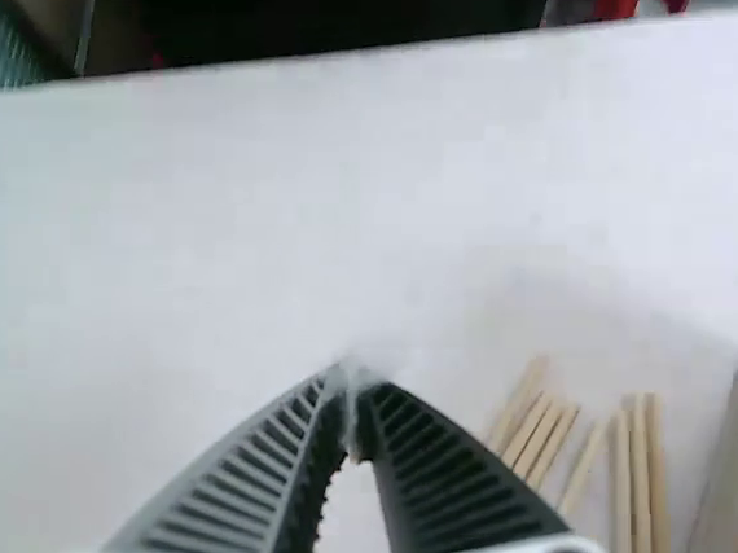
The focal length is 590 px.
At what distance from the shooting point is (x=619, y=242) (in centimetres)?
31.6

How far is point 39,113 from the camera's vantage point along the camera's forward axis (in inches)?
13.36

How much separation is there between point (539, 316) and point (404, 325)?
0.069 m

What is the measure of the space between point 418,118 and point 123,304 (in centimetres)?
19.2

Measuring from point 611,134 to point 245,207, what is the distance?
0.214m

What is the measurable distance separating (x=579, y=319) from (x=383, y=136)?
0.147 metres

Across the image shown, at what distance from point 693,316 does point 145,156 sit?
307 mm

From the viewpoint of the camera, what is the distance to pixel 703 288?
1.011 feet

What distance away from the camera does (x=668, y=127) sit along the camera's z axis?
34.2 centimetres

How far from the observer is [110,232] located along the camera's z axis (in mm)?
314

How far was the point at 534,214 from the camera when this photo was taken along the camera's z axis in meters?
0.321

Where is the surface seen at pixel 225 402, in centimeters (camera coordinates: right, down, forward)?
(-6.8, 6.0, 28.1)

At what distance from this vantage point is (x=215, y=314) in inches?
11.67

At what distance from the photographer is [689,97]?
34.9 centimetres

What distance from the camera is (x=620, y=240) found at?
0.317m

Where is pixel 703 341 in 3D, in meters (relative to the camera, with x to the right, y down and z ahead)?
(0.169, 0.033, 0.298)

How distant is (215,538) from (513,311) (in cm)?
23.5

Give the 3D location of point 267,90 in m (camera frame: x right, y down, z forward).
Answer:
(-0.060, -0.111, 0.346)
